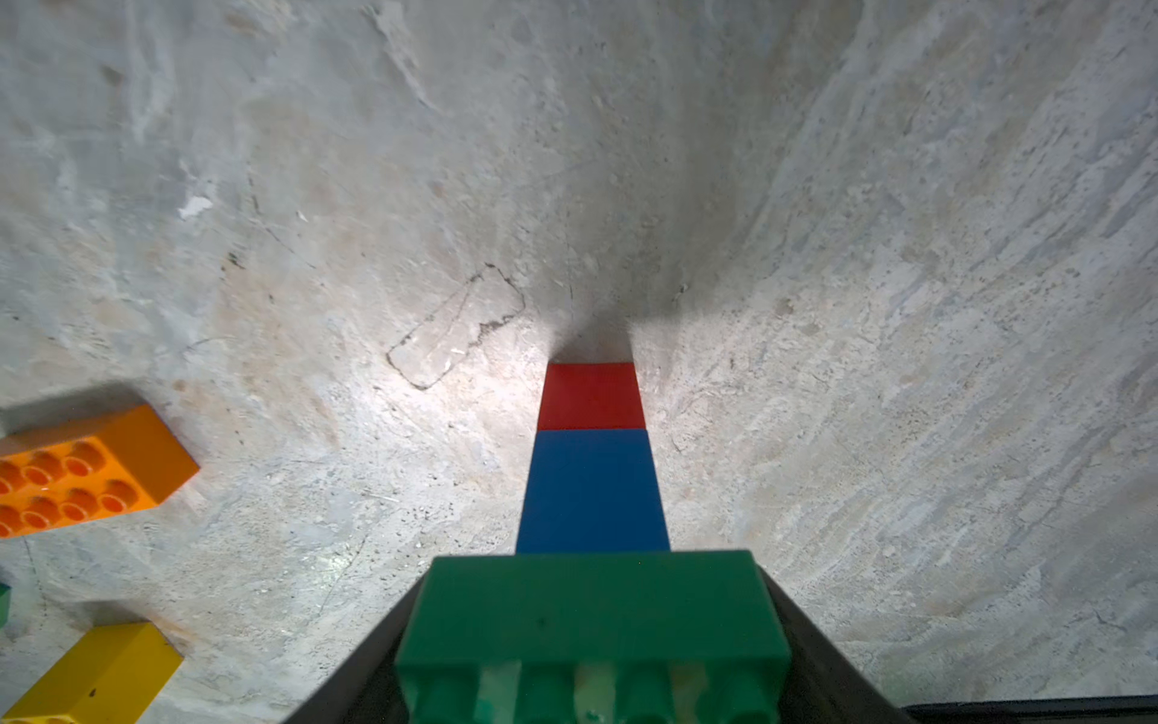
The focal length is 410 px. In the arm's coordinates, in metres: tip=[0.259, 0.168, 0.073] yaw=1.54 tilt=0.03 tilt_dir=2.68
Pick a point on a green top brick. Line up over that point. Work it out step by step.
Green top brick: pixel (592, 613)
Spot straight below the gripper: (590, 414)
Error right in the image ≈ -0.001 m
Error up in the image ≈ 0.021 m, after correcting for the viewing angle (in raw pixels, the point is below the landing spot)
Image right, in the arm's axes = (cos(yaw), sin(yaw)) = (cos(1.54), sin(1.54)) = (0.031, 1.000)
Image up, in the arm's axes = (-sin(yaw), cos(yaw)) = (-1.000, 0.031)
Move = error right × image right + error up × image up = -0.001 × (0.031, 1.000) + 0.021 × (-1.000, 0.031) = (-0.021, 0.000) m
New position = tip + move = (0.259, 0.168) + (-0.021, 0.000) = (0.238, 0.168) m
Length of the move = √((-0.021)² + 0.000²) = 0.021 m
Lined up already (within 0.02 m)? 0.021 ≥ 0.02, so no
